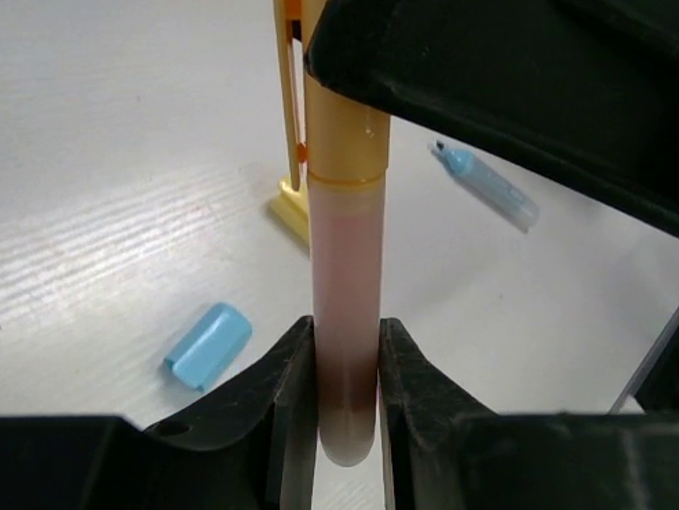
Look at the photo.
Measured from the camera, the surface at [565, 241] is 448 mm away.
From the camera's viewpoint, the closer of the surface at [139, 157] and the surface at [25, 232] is the surface at [25, 232].
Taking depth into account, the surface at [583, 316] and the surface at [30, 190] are 385 mm apart.
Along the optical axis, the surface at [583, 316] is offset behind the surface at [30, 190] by 175 mm.
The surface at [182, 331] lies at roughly 256 mm from the camera.
